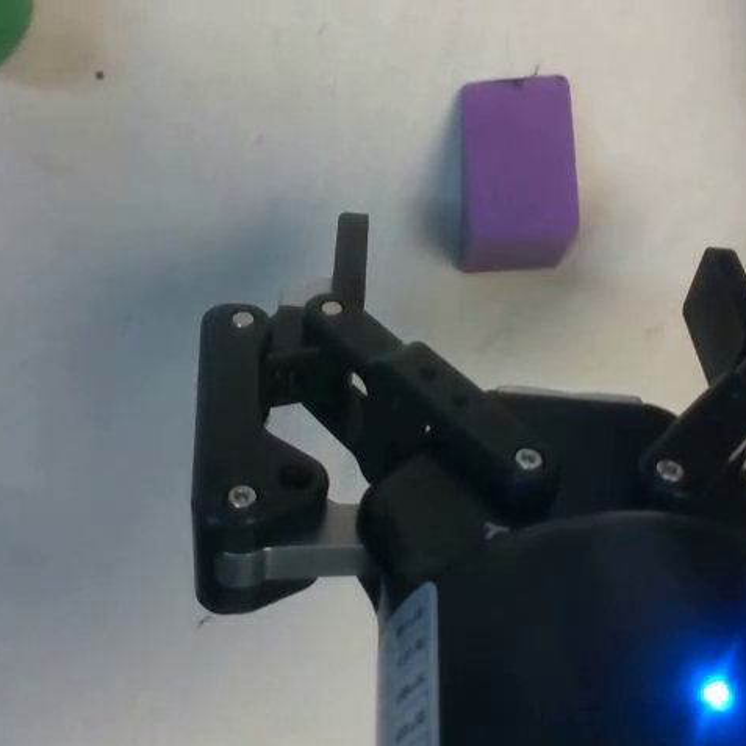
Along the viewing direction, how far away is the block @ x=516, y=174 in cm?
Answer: 24.8 centimeters
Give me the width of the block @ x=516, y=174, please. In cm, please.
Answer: 2.9 centimeters
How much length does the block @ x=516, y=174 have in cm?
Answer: 5.2 centimeters
